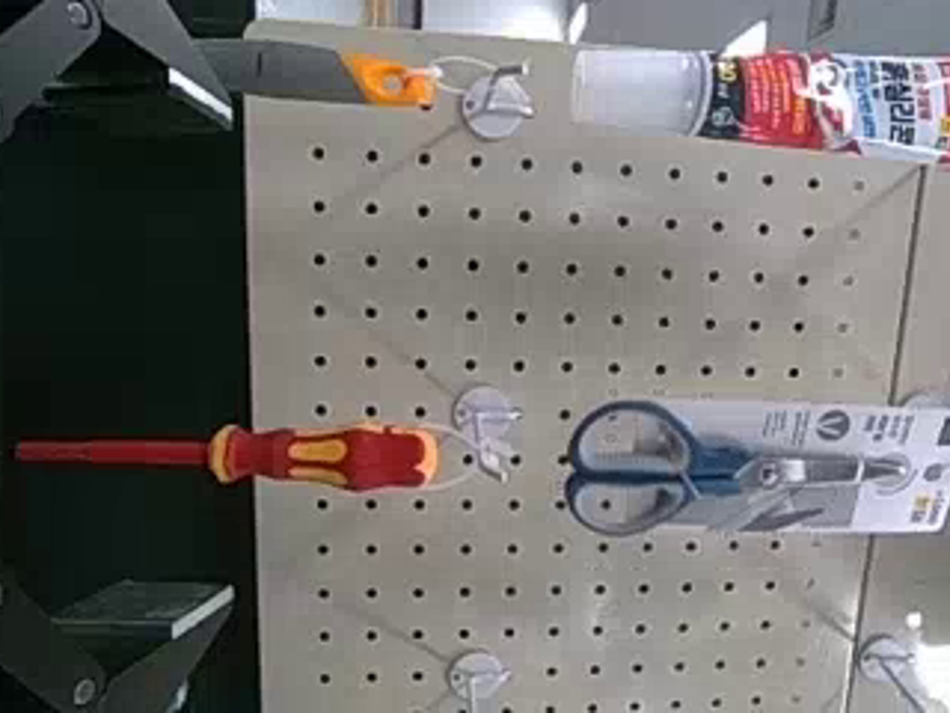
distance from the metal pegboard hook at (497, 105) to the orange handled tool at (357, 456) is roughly 20 centimeters
